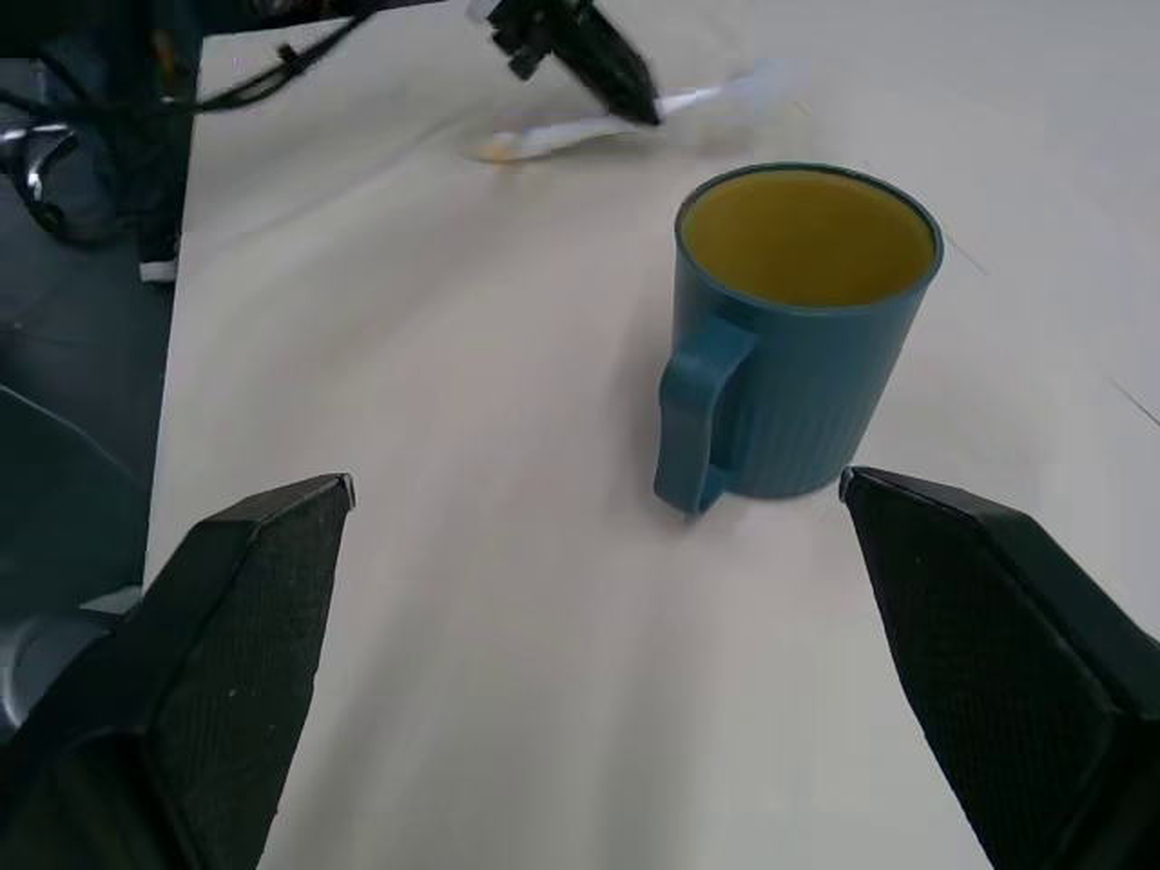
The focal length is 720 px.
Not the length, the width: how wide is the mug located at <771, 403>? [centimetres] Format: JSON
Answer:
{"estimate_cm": 6.8}
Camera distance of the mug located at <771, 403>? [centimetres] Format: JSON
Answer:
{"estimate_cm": 21.7}
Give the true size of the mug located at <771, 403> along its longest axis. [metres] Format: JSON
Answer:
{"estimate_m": 0.112}
